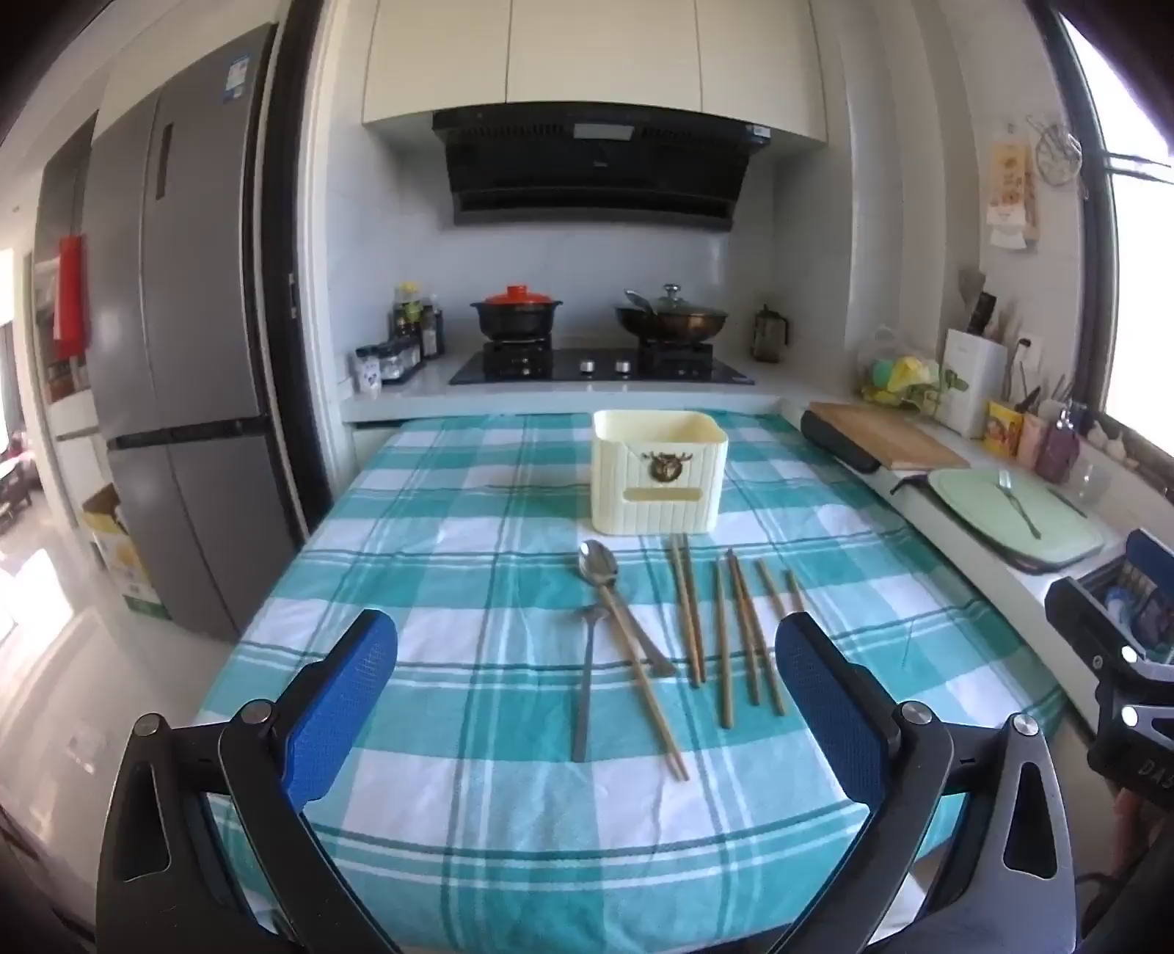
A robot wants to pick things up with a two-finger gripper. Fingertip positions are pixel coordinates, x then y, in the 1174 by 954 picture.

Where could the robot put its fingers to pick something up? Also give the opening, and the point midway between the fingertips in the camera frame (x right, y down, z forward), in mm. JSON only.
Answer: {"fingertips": [[571, 567], [625, 567]], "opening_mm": 60, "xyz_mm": [17, 90, 497]}

